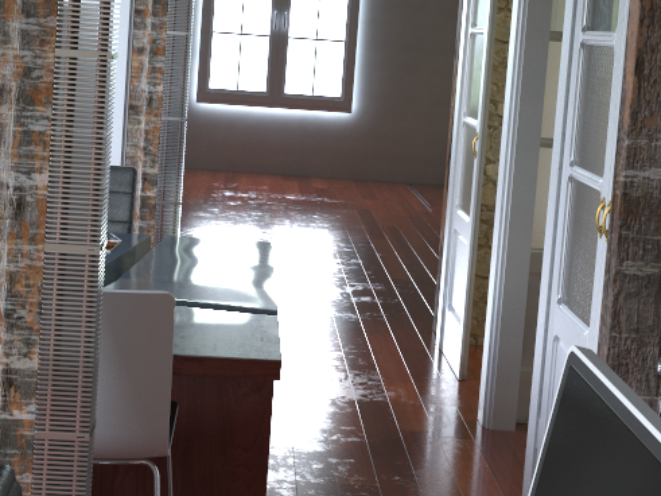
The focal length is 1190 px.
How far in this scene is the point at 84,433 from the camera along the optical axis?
2.53 m

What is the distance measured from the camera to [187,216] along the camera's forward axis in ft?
30.6

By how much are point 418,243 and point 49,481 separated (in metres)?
6.53

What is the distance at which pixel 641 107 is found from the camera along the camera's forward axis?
2403mm

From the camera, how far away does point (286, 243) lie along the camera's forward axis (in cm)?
854

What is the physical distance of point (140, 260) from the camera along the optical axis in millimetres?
4433

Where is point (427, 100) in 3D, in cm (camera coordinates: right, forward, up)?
(100, 1218, 151)

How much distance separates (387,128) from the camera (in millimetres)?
12206

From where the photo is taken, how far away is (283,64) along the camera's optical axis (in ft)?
39.0

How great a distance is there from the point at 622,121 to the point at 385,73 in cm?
977

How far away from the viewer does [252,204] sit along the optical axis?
1017 centimetres

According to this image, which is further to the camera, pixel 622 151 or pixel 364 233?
pixel 364 233

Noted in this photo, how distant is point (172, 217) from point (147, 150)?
34 cm

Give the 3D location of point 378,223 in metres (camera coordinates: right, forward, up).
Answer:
(0.39, 9.69, 0.21)

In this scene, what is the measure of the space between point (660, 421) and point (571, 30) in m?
2.81

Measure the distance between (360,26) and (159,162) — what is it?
22.3ft

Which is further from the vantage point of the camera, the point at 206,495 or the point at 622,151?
the point at 206,495

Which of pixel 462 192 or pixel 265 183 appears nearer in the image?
pixel 462 192

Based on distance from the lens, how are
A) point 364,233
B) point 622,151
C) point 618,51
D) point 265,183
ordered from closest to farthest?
point 622,151, point 618,51, point 364,233, point 265,183

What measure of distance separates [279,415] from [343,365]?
0.81 metres

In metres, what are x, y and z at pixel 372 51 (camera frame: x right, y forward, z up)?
(0.43, 12.05, 2.00)

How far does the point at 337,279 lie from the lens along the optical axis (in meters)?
7.48

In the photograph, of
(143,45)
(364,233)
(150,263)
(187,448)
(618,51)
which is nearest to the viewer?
(618,51)
